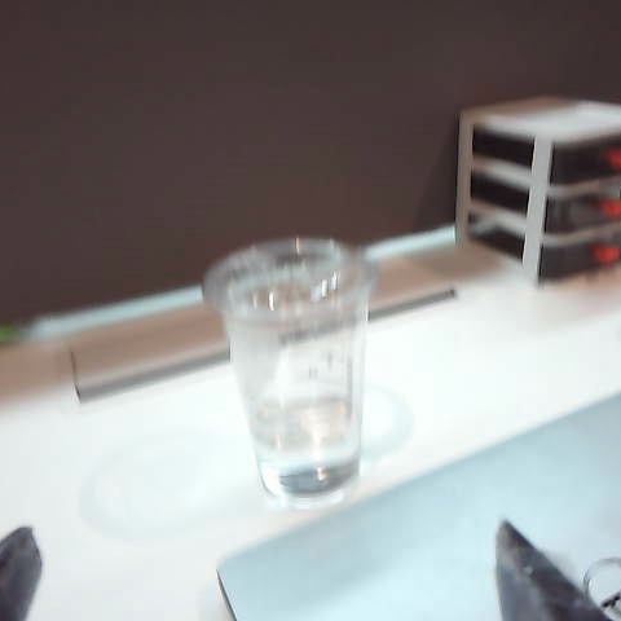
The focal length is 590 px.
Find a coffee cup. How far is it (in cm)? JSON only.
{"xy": [293, 369], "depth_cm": 30.1}
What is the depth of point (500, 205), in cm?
62.9
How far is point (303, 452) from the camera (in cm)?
33.7
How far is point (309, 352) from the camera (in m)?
0.297
